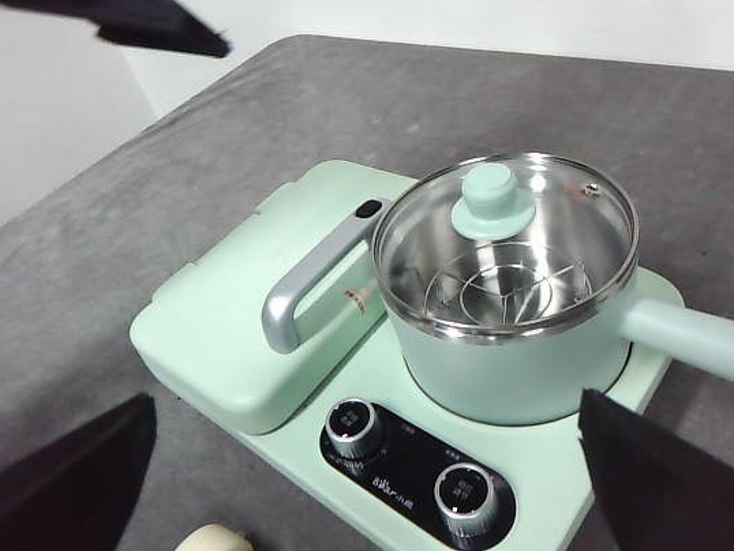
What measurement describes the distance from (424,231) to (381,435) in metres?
0.136

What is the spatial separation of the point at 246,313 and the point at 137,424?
13.81 inches

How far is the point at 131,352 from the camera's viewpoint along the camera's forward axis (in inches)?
23.56

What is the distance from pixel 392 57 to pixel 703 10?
0.419 metres

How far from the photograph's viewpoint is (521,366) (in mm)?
338

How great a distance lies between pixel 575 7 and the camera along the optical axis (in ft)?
2.439

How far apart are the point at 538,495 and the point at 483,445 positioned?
0.143 ft

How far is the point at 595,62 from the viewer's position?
2.483ft

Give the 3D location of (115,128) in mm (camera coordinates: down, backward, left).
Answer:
(-385, -1613, 660)

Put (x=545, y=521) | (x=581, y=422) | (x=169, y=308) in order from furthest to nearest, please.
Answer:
(x=169, y=308) → (x=545, y=521) → (x=581, y=422)

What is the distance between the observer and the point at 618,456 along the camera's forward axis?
0.105 metres

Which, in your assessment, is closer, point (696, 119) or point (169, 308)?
point (169, 308)

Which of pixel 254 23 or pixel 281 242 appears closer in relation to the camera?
pixel 281 242

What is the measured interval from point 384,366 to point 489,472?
0.111 meters

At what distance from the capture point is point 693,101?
0.646 metres

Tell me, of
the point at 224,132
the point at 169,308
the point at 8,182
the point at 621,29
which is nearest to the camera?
the point at 169,308

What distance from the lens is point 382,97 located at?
836 millimetres

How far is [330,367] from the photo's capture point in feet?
1.436

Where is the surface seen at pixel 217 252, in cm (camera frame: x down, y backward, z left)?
(-1.9, -52.6, 12.8)

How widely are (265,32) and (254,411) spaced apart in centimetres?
92.8

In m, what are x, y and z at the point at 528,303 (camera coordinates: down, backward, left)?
(0.017, -0.378, -0.099)

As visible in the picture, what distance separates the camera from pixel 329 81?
3.016ft

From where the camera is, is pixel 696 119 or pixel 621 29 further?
pixel 621 29
